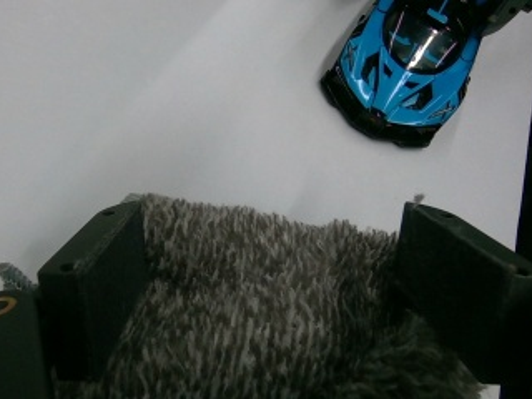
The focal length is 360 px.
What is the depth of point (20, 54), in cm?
17.7
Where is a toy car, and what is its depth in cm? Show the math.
Position in the image: (394, 82)
Opposite edges: (358, 24), (464, 92)
Span in the image = sqrt((464 - 358)^2 + (92 - 24)^2) = 126 px
Actual span ≈ 6.7 cm
Depth = focal length * actual span / span in the image = 360 * 6.7 / 126 = 19.1 cm
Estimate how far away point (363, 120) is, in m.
0.19
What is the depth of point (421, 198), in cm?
18.5
